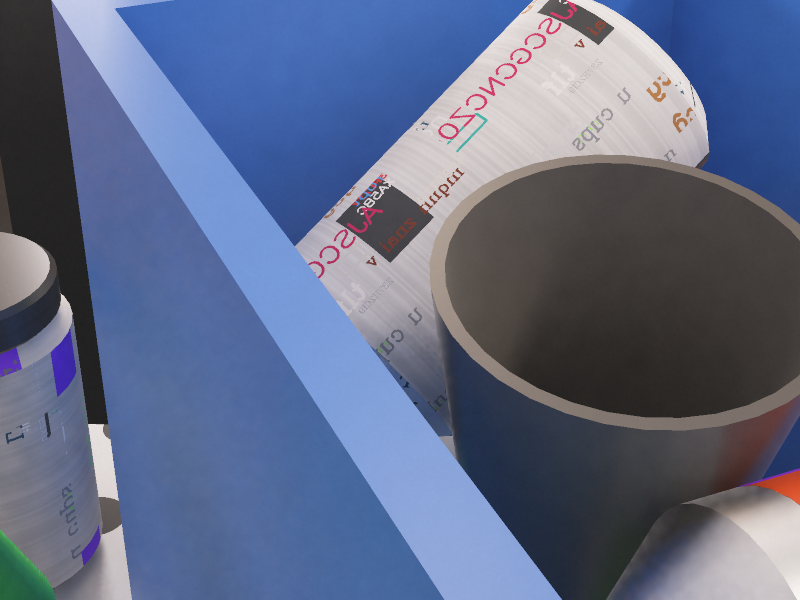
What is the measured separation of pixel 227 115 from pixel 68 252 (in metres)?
0.513

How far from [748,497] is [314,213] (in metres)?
0.207

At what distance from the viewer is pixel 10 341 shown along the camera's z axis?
452 millimetres

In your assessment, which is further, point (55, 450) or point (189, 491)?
point (55, 450)

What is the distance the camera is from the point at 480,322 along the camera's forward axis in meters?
0.313

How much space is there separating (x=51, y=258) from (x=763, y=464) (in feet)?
0.906

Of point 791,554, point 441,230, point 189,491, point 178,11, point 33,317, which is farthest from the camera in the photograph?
point 33,317

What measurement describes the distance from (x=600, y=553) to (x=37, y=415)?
239 millimetres

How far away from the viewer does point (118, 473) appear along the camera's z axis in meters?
0.456

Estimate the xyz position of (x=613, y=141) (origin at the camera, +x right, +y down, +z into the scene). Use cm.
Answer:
(5.1, -3.8, 34.3)

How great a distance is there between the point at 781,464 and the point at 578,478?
0.195m

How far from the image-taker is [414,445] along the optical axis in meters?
0.212

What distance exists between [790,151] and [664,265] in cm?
10.6

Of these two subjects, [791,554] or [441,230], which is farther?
[441,230]

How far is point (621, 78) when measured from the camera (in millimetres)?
343

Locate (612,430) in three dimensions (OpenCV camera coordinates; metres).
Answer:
(0.037, 0.023, 0.254)

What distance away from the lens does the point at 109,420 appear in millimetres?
449

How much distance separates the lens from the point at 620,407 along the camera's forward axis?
343mm

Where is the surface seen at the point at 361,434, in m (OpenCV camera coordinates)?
(-0.006, 0.020, 0.215)

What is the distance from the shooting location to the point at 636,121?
1.129ft

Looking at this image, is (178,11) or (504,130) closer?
(504,130)

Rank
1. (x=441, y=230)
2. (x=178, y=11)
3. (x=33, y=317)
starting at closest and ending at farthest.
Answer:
(x=441, y=230), (x=178, y=11), (x=33, y=317)

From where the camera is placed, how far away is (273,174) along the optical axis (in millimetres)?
419
